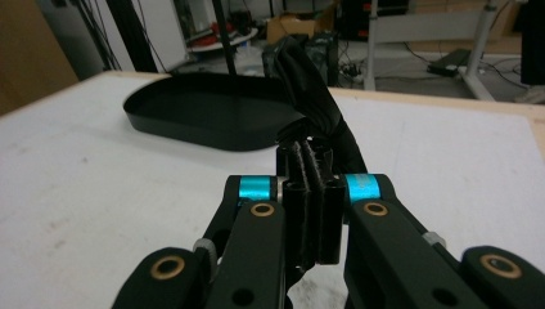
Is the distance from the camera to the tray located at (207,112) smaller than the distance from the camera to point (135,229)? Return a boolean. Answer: false
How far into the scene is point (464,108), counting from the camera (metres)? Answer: 0.348 metres
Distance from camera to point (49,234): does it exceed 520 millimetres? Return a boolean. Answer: false
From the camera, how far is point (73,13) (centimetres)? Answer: 179.5 centimetres
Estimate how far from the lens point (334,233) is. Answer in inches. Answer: 3.3 inches
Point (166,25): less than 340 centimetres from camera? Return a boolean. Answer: true
